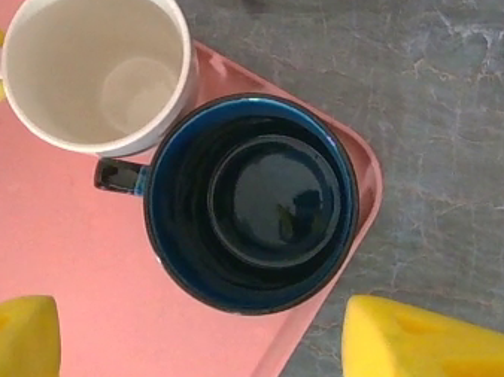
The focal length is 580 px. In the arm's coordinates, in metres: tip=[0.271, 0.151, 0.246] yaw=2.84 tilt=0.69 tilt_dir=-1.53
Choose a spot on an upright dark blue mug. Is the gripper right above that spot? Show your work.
Upright dark blue mug: pixel (254, 201)
Where the gripper would land: (313, 250)
Offset right in the image ≈ -0.031 m
Offset up in the image ≈ 0.024 m
Image right, in the arm's axes = (cos(yaw), sin(yaw)) = (cos(2.84), sin(2.84)) = (-0.955, 0.297)
Image up, in the arm's axes = (-sin(yaw), cos(yaw)) = (-0.297, -0.955)
Move = offset right × image right + offset up × image up = -0.031 × (-0.955, 0.297) + 0.024 × (-0.297, -0.955) = (0.022, -0.032) m
New position = tip + move = (0.271, 0.151) + (0.022, -0.032) = (0.293, 0.119) m
Length of the move = √(0.022² + (-0.032)²) = 0.039 m
Lined up (within 0.02 m)? 0.039 ≥ 0.02, so no
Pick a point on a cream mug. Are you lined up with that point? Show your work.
Cream mug: pixel (97, 60)
Where the gripper would land: (313, 250)
Offset right in the image ≈ -0.106 m
Offset up in the image ≈ 0.098 m
Image right, in the arm's axes = (cos(yaw), sin(yaw)) = (cos(2.84), sin(2.84)) = (-0.955, 0.297)
Image up, in the arm's axes = (-sin(yaw), cos(yaw)) = (-0.297, -0.955)
Move = offset right × image right + offset up × image up = -0.106 × (-0.955, 0.297) + 0.098 × (-0.297, -0.955) = (0.072, -0.125) m
New position = tip + move = (0.271, 0.151) + (0.072, -0.125) = (0.343, 0.026) m
Length of the move = √(0.072² + (-0.125)²) = 0.144 m
Lined up (within 0.02 m)? 0.144 ≥ 0.02, so no
